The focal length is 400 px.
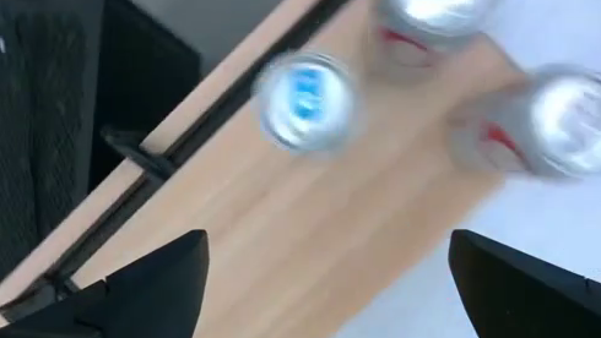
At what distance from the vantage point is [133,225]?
13.02 inches

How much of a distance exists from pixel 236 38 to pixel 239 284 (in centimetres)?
90.5

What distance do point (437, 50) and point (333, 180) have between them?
13.8 cm

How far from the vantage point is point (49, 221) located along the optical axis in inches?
26.09

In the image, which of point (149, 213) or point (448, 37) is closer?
point (448, 37)

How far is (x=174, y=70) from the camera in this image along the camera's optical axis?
902 mm

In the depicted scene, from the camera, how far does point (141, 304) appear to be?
6.9 centimetres

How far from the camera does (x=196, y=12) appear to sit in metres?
1.107

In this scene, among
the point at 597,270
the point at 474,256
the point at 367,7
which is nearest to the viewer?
the point at 474,256

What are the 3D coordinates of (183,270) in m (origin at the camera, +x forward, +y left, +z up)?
(0.086, 0.026, -0.022)

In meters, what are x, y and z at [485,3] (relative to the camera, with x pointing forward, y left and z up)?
(0.205, -0.094, 0.085)

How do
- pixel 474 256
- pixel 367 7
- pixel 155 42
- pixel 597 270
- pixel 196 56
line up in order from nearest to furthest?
pixel 474 256 < pixel 367 7 < pixel 597 270 < pixel 155 42 < pixel 196 56

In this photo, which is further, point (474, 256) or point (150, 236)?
point (150, 236)

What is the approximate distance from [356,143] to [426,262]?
138 millimetres

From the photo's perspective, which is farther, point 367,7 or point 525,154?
point 367,7

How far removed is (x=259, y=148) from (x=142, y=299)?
0.261 m

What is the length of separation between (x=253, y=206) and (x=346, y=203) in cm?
7.7

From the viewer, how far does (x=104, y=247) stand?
0.332m

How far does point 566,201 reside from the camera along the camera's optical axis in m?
0.366

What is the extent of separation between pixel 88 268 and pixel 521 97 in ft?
1.128

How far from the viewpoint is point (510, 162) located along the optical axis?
22.7 cm

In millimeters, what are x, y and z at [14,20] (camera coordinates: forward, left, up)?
(648, 474, 246)

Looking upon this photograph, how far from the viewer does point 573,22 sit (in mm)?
362
